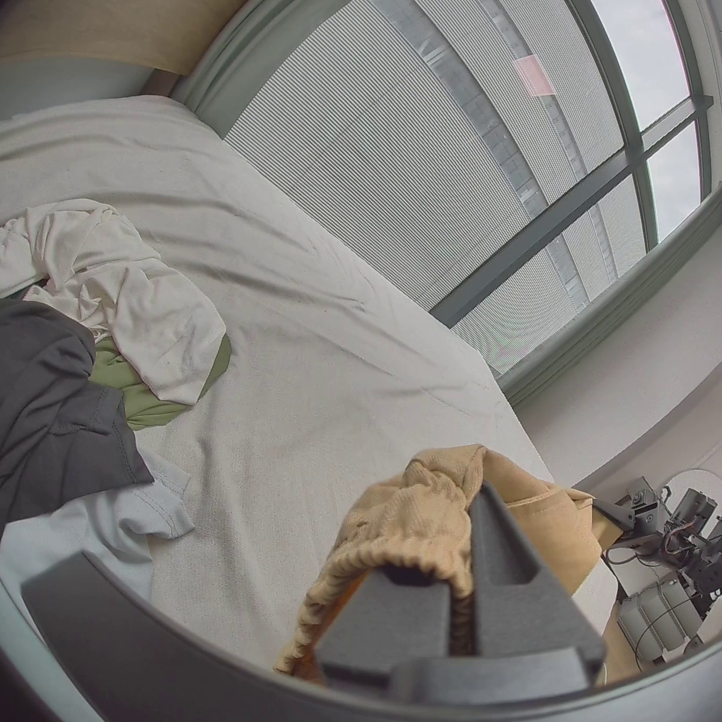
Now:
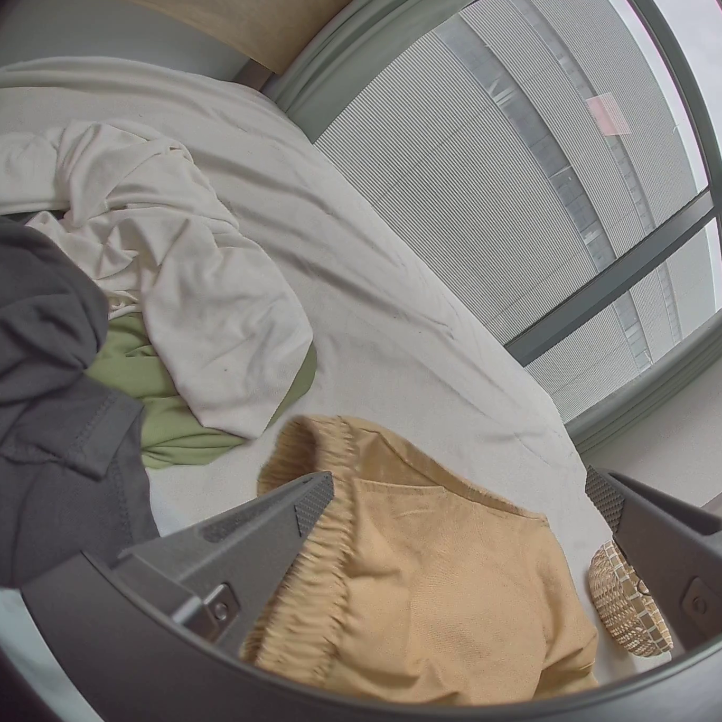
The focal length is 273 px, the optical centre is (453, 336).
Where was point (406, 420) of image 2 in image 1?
[307, 383]
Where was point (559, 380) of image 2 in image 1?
[486, 337]
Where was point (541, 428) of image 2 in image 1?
[461, 381]
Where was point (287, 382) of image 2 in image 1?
[209, 365]
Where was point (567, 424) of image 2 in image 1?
[501, 377]
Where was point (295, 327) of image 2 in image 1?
[211, 325]
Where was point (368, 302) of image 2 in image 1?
[274, 292]
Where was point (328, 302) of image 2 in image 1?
[238, 299]
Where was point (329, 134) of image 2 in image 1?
[241, 122]
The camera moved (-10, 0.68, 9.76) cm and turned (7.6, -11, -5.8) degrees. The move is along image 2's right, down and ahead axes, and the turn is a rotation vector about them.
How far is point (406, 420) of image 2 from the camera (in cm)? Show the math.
Same point in image 1: (307, 383)
Lens distortion: too large to triangulate
Depth ≈ 31.4 cm
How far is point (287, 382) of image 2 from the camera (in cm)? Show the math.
Same point in image 1: (209, 365)
Lens distortion: too large to triangulate
Depth ≈ 19.1 cm
